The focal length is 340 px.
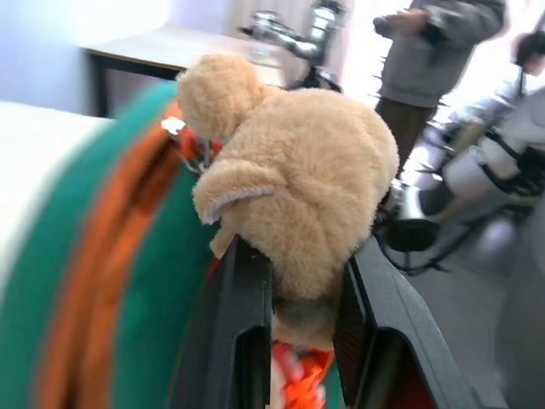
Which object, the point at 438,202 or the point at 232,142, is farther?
the point at 438,202

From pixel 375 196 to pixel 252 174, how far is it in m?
0.031

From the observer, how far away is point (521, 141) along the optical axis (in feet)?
1.041

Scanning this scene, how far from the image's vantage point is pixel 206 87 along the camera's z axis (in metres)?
0.099

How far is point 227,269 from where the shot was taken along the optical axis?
0.229 ft

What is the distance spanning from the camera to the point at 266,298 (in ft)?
0.216

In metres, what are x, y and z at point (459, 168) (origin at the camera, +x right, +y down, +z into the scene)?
(0.213, -0.043, 0.381)

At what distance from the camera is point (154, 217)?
0.416ft

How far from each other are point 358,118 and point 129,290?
92 mm

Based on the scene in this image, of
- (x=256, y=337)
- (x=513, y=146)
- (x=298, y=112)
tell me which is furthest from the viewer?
(x=513, y=146)

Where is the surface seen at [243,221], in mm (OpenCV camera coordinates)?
(-7, 4, 79)

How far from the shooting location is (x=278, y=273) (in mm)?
76

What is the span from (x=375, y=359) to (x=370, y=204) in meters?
0.034

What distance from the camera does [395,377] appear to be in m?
0.063

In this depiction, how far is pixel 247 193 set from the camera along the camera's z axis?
7.9 cm

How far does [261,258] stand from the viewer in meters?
0.072

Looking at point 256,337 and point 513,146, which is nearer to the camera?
point 256,337

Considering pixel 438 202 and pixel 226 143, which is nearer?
pixel 226 143

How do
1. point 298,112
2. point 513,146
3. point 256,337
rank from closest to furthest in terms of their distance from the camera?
point 256,337, point 298,112, point 513,146

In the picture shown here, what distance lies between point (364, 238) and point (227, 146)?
0.142 ft

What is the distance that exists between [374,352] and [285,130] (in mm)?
54

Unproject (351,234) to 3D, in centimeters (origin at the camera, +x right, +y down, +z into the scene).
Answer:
(1.8, 0.7, 7.6)

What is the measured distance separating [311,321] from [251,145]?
45mm
